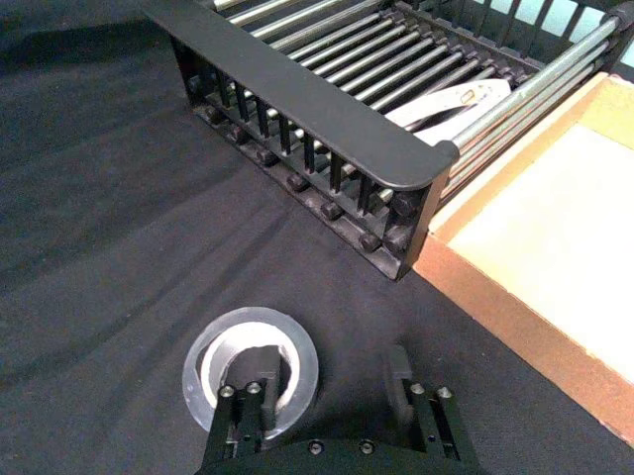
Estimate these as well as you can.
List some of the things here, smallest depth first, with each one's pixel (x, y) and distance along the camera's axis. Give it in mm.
- clear tape roll: [208, 360], 175 mm
- black metal rack: [303, 90], 181 mm
- cardboard box: [537, 248], 232 mm
- white plastic object: [479, 97], 243 mm

